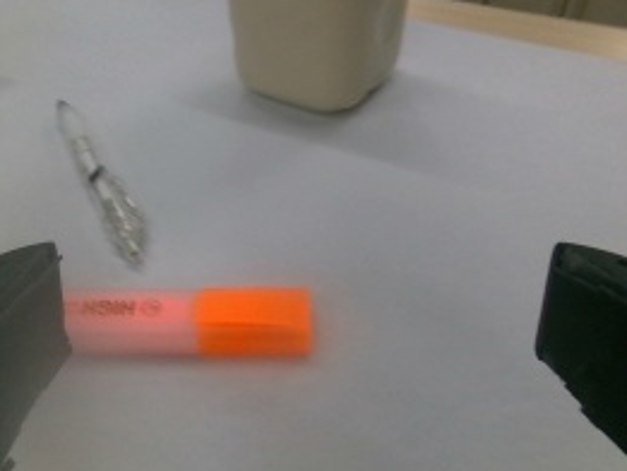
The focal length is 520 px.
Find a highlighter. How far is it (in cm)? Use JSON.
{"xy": [251, 320], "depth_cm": 17.9}
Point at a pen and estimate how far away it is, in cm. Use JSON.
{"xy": [123, 217], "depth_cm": 23.9}
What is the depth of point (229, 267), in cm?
21.6
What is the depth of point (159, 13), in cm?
41.8
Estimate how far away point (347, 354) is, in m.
0.183
